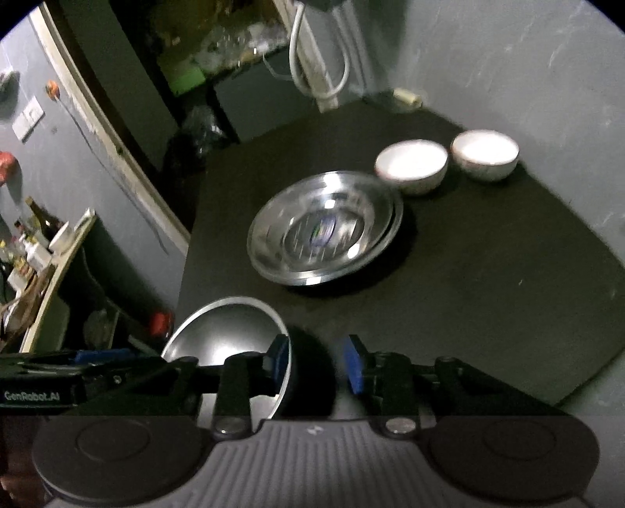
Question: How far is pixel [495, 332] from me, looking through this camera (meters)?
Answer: 0.19 m.

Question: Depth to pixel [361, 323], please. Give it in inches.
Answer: 9 in.

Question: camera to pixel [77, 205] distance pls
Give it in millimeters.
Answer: 815 mm.

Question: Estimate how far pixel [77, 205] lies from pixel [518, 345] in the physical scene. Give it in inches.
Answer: 51 in.

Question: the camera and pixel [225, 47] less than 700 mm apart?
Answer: No.

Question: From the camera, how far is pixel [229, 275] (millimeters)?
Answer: 338 mm.

